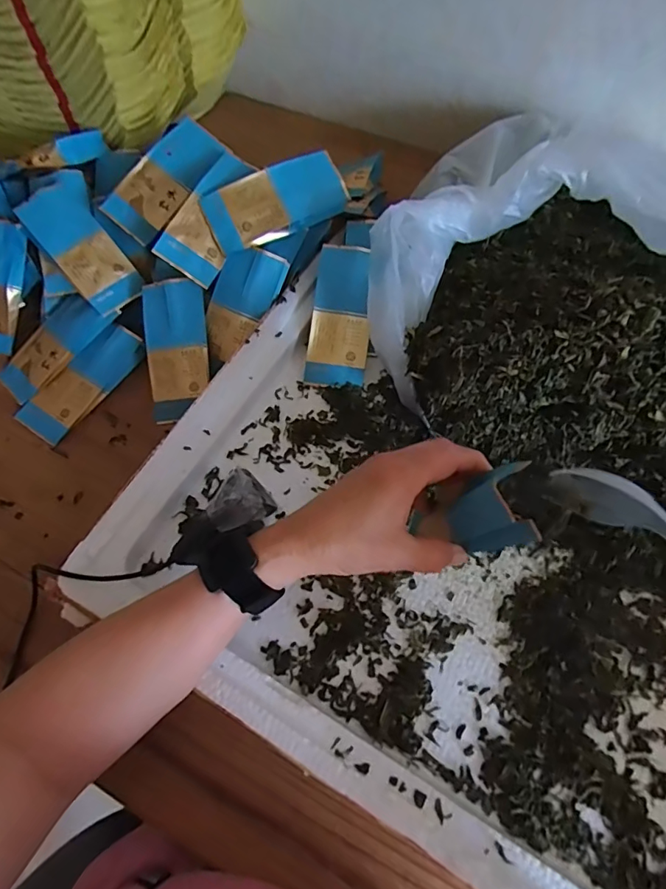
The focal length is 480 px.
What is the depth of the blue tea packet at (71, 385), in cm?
46.5
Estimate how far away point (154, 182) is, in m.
0.465
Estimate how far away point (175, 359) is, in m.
0.446
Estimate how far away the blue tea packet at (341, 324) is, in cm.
44.8
